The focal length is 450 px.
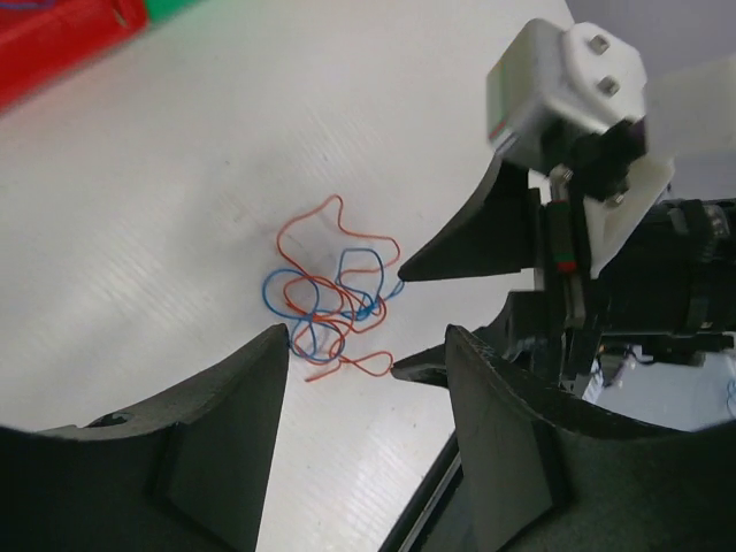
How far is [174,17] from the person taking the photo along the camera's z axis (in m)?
0.289

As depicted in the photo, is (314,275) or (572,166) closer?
(572,166)

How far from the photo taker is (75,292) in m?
0.254

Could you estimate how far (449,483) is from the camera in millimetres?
413

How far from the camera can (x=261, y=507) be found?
0.111m

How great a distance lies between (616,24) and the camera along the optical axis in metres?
0.575

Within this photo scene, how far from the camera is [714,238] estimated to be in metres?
0.173

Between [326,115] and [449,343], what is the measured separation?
0.265 m

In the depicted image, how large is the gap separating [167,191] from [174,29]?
106 mm

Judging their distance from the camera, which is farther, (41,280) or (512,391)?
(41,280)

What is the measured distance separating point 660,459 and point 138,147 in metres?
0.305

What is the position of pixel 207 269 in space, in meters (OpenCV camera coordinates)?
(-0.107, -0.009, 0.296)

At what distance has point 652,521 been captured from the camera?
4.5cm

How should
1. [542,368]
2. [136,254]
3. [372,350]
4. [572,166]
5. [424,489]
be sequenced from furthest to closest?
1. [424,489]
2. [372,350]
3. [136,254]
4. [542,368]
5. [572,166]

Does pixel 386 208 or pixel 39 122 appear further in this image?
pixel 386 208

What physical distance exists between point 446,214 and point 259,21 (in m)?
0.220

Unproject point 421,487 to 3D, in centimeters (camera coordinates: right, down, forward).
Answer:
(4.5, 17.9, 39.5)

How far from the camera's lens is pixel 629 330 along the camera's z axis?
0.184 meters

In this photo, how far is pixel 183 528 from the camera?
0.069m

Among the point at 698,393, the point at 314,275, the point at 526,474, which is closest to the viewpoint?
the point at 526,474

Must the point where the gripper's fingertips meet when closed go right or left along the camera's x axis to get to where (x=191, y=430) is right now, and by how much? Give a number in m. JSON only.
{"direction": "left", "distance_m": 0.026}

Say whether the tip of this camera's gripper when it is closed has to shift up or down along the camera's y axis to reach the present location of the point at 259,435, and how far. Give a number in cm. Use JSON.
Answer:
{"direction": "down", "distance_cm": 1.9}

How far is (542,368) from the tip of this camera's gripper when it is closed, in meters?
0.067

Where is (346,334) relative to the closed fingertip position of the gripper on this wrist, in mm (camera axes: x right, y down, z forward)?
(-17, 23, 206)

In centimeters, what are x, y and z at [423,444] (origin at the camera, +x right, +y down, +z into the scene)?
(4.7, 14.2, 39.6)

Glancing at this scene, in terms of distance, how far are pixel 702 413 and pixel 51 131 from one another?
913mm

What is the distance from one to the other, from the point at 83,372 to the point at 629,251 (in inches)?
11.23
